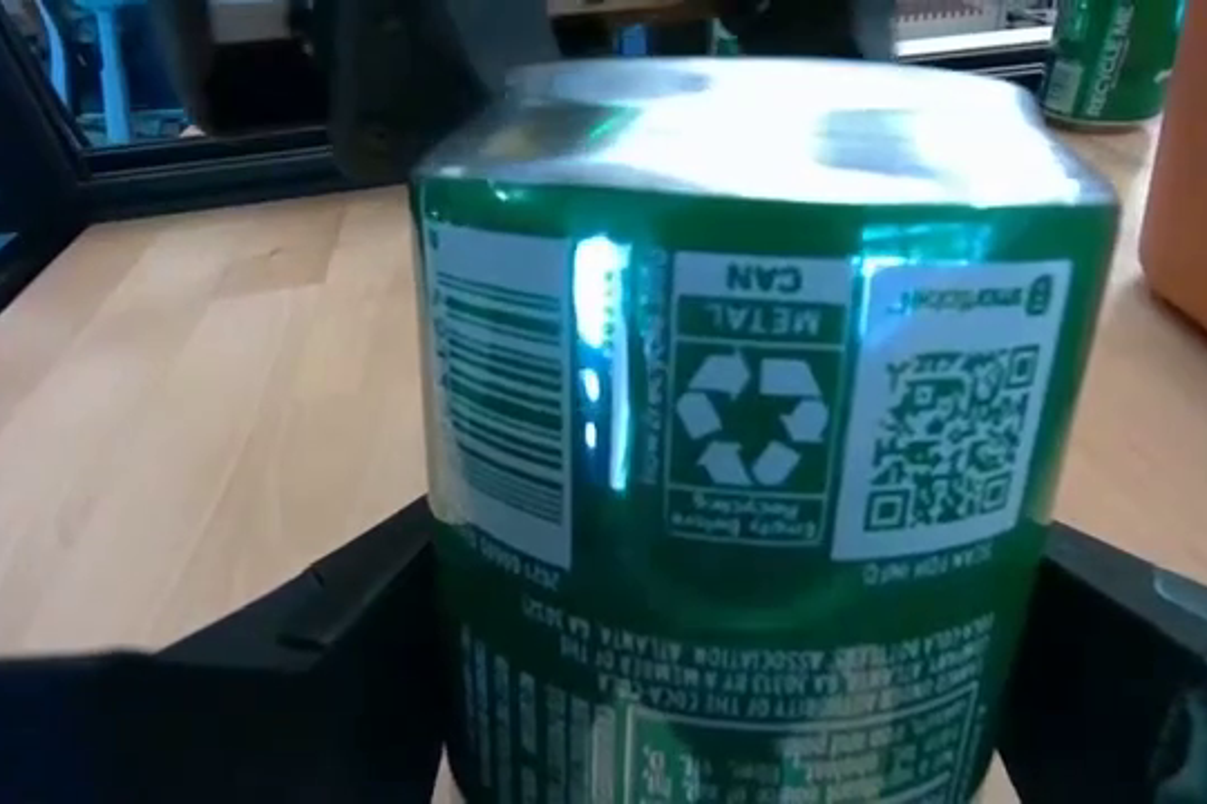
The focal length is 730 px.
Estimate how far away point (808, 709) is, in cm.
6.2
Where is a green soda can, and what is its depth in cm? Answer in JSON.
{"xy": [765, 253], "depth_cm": 5.1}
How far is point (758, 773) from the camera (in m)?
0.063
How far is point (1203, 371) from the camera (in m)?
0.225
